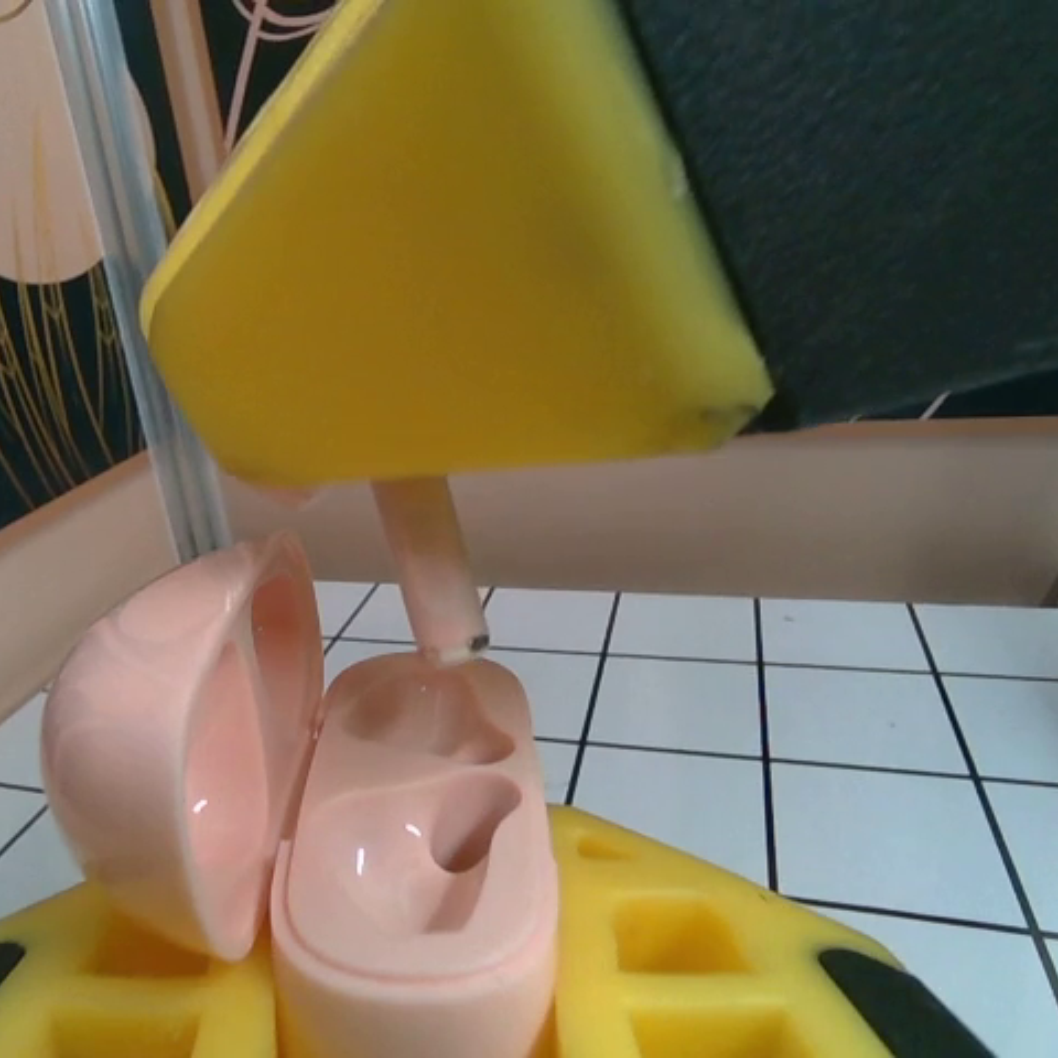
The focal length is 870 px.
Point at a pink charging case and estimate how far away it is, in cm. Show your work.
Location: (228, 794)
Endpoints: (113, 611), (553, 1001)
Size in pixels = √((553 − 113)² + (1001 − 611)²) = 588 px
Physical size ≈ 4.3 cm
Distance = focal length × physical size ÷ size in pixels = 870 × 4.3 ÷ 588 = 6.4 cm
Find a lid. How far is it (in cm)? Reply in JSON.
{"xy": [184, 699], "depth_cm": 6.0}
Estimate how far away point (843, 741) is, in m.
0.482
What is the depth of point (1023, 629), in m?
0.559
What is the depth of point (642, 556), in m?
0.735
